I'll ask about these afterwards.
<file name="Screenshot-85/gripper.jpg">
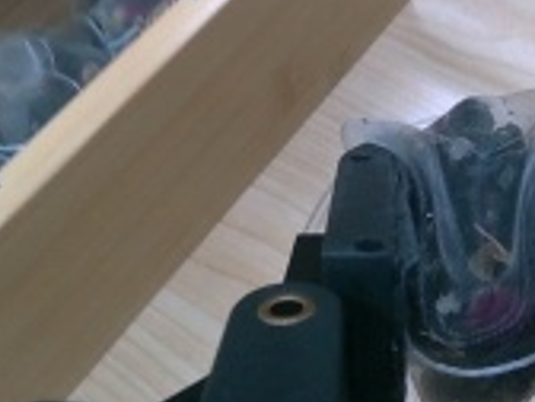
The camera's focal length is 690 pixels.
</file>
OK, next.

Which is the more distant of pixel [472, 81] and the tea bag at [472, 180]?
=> pixel [472, 81]
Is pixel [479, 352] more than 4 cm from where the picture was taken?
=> yep
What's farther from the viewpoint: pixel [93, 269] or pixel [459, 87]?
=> pixel [459, 87]
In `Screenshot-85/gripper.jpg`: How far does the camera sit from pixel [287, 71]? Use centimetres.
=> 22.6 cm
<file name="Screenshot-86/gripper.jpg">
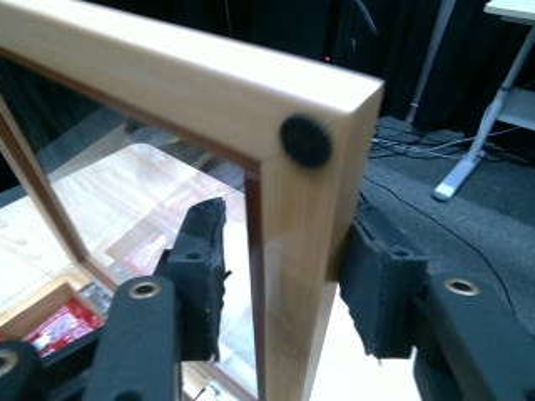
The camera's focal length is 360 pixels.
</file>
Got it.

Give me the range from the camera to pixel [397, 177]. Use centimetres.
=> 165.9 cm
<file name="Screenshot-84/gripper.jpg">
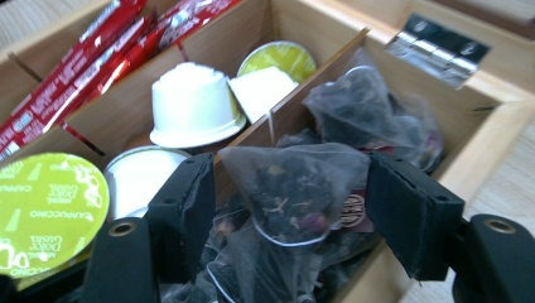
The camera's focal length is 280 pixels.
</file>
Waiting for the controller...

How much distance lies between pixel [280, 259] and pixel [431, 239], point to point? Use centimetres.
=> 5.7 cm
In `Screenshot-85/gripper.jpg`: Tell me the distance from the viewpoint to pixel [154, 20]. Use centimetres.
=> 18.7 cm
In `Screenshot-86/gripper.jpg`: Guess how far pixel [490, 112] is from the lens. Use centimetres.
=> 158.1 cm
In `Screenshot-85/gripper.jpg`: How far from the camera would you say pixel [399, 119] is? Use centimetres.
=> 24.2 cm
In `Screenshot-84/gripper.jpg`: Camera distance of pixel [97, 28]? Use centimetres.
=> 16.4 cm
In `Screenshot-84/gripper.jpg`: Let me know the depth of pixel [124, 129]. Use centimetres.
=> 15.1 cm
